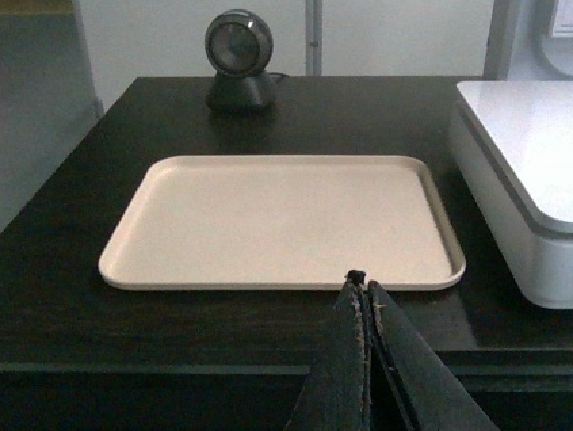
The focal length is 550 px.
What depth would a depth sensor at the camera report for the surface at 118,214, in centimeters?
54.1 centimetres
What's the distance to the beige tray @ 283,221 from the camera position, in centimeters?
52.1 centimetres
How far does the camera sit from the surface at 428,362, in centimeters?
7.6 centimetres
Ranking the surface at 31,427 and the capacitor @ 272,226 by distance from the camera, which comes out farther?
I can't answer that: there isn't a capacitor in the photo.
